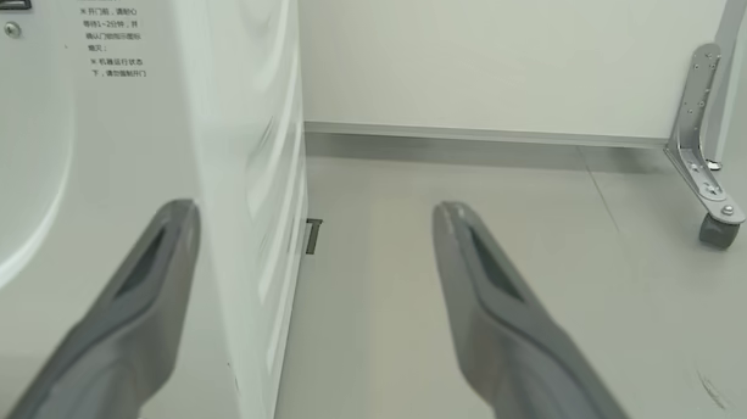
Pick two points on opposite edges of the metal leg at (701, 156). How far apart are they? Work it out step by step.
True span ≈ 24.5 cm
Endpoints: (689, 70), (714, 245)
Span in the image = √((714 − 689)² + (245 − 70)²) = 177 px
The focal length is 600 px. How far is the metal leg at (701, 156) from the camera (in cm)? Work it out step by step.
Depth = focal length × true span / span in the image = 600 × 24.5 / 177 = 83.1 cm
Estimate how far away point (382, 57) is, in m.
0.873
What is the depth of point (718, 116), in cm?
89.1
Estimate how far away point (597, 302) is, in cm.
70.4
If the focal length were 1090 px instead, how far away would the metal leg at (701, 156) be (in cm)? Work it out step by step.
Depth = focal length × true span / span in the image = 1090 × 24.5 / 177 = 150.9 cm
